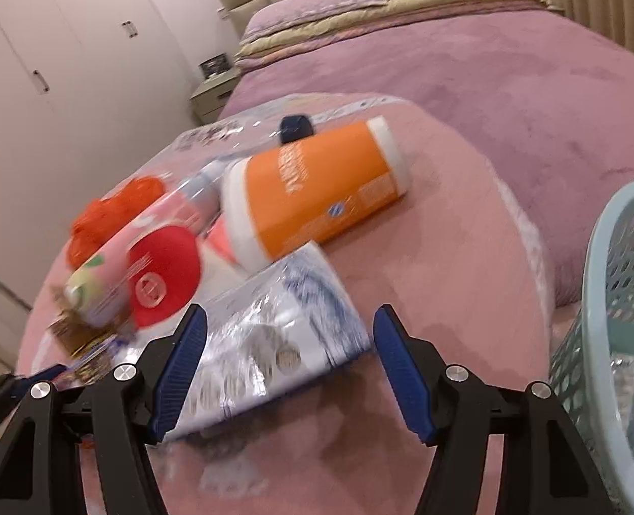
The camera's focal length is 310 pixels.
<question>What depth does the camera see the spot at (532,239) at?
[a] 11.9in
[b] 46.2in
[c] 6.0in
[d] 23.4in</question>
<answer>[c] 6.0in</answer>
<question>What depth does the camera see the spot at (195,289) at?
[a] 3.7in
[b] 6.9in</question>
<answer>[b] 6.9in</answer>
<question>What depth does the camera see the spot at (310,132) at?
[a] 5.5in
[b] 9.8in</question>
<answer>[b] 9.8in</answer>
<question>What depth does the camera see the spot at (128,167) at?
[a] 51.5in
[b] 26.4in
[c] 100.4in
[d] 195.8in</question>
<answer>[a] 51.5in</answer>
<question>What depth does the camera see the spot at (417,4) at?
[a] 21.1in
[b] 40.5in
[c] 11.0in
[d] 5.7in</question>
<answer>[b] 40.5in</answer>
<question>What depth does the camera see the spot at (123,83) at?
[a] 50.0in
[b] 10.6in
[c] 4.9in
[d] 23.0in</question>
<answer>[a] 50.0in</answer>
